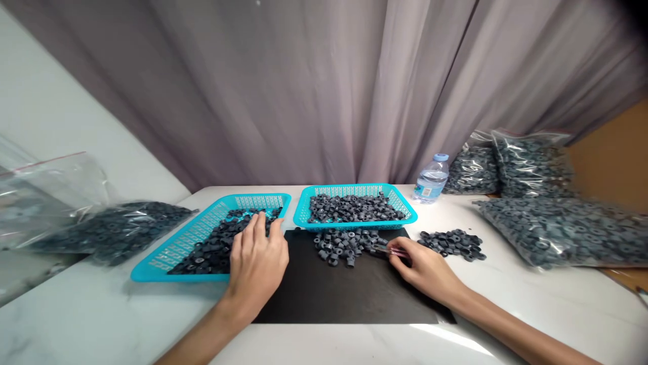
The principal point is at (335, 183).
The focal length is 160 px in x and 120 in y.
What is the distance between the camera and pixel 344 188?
0.513m

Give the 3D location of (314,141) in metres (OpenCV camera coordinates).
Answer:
(-0.065, -0.173, 0.503)

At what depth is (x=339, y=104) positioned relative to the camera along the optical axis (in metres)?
0.417

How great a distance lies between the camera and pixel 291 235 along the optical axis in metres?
0.402

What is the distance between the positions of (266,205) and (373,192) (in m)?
0.336

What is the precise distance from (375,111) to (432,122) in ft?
0.563

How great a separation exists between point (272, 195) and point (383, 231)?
0.334 m

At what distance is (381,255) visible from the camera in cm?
32.5

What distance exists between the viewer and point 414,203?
1.608 feet

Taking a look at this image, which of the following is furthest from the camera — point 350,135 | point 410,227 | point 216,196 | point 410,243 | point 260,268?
point 216,196

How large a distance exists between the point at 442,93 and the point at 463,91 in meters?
0.042

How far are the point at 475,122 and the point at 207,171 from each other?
0.888 meters

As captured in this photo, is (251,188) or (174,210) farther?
(251,188)

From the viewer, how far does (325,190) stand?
511 mm

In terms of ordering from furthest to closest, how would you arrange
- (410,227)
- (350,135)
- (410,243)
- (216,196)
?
(216,196)
(350,135)
(410,227)
(410,243)

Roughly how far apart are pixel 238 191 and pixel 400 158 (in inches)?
24.95

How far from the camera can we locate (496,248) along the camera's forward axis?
0.336 m

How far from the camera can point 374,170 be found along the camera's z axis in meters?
0.567

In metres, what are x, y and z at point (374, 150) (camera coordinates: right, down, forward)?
(0.121, -0.134, 0.501)

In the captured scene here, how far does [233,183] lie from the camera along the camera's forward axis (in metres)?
0.638

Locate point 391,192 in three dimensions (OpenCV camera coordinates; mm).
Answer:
(168, 36, 483)

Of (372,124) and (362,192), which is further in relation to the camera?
(362,192)

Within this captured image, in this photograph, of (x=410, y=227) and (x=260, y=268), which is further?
(x=410, y=227)
